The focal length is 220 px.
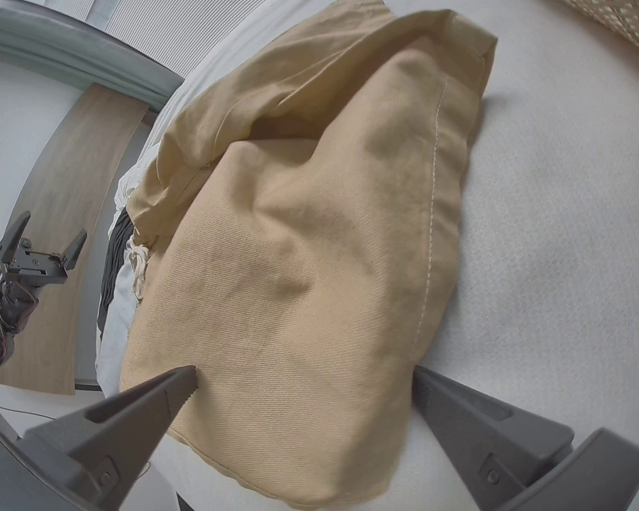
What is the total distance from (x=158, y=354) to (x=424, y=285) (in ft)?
0.388

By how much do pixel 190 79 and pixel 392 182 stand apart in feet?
3.427

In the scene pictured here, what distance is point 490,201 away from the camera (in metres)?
0.074

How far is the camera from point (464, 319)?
0.072 meters

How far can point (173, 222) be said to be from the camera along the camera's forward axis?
20.8 cm

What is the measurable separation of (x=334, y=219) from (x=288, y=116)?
0.075 meters

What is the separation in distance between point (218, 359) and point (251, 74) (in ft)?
0.490

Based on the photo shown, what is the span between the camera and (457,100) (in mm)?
79

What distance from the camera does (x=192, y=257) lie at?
3.38 inches

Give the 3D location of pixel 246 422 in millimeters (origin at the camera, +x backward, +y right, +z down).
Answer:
(-69, -27, 65)

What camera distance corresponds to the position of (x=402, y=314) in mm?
65

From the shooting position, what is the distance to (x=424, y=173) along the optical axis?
7.4 cm

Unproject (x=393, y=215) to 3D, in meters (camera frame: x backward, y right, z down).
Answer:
(-0.069, 0.024, -0.013)

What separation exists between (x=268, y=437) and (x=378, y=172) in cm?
10.2

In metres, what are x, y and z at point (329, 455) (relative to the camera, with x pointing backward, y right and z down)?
(-0.057, 0.005, 0.066)

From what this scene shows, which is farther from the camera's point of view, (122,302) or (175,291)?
(122,302)

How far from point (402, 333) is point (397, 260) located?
0.074ft

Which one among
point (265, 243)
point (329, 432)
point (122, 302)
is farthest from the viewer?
point (122, 302)

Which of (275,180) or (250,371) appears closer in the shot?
(250,371)

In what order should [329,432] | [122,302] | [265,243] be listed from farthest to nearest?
[122,302], [265,243], [329,432]

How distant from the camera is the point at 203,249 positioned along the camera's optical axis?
85mm

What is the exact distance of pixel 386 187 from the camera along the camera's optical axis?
7.1cm

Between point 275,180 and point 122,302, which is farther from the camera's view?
point 122,302
